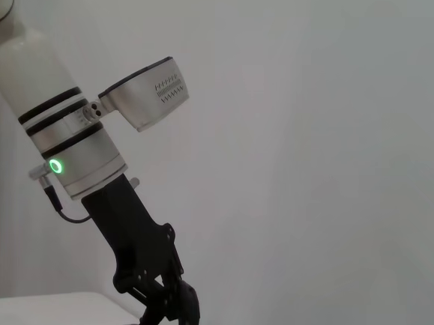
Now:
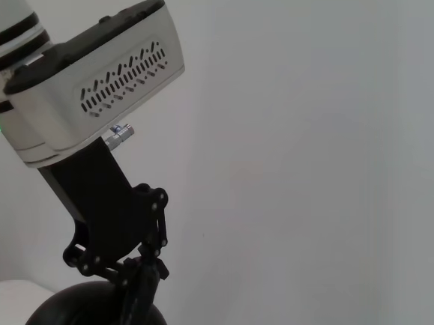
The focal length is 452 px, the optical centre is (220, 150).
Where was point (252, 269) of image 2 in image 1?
[333, 312]
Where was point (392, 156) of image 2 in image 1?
out of view
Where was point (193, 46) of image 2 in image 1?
[282, 77]
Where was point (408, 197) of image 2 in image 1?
out of view
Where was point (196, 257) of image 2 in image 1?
[271, 292]
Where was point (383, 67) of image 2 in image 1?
out of view
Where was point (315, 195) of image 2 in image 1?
[409, 241]
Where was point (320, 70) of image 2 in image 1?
[421, 109]
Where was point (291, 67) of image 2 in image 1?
[388, 104]
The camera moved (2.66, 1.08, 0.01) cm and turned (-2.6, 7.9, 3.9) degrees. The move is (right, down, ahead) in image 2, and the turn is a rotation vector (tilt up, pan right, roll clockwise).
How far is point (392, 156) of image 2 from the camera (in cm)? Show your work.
In image 1: out of view, so can't triangulate
Estimated depth ~ 41.4 cm
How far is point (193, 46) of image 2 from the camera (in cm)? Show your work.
In image 1: (282, 77)
Lens distortion: small
With the camera's turn undone = (282, 77) rotated by (2.6, -7.9, -3.9) degrees = (214, 55)
Shift in x = 214 - 193 = 21 px
Pixels from centre = 214 - 220 = -6 px
Depth = (focal length * move right - pixels from centre * move ahead) / shift = (452 * 2.66 - (-6) * 0.01) / 21 = (1202.32 - (-0.06)) / 21 = 1202.38 / 21 = 57.3 cm
